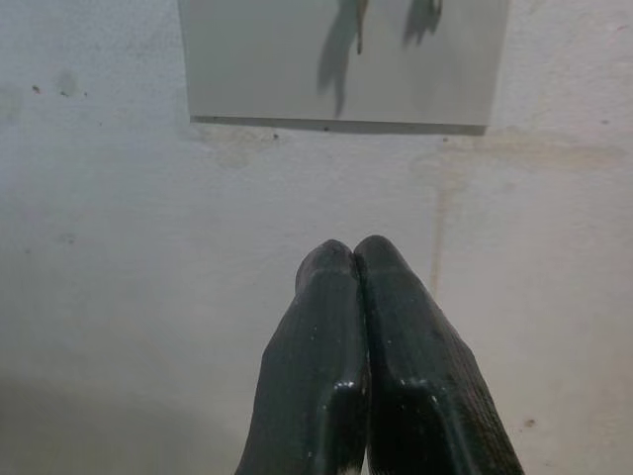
Question: Give the depth of point column 569, row 255 relative to the camera. (in cm)
Answer: 38.8 centimetres.

Question: Give the depth of point column 246, row 65 relative to the camera. (in cm)
Answer: 38.0 centimetres.

Question: Give the depth of point column 24, row 268 relative to the camera. (in cm)
Answer: 53.6 centimetres.

Question: Give the depth of point column 98, row 286 relative to the camera. (in cm)
Answer: 52.3 centimetres.

Question: Give the depth of point column 411, row 126 relative to the camera. (in cm)
Answer: 37.1 centimetres.

Question: Give the depth of point column 550, row 275 relative to the camera. (in cm)
Answer: 39.9 centimetres.

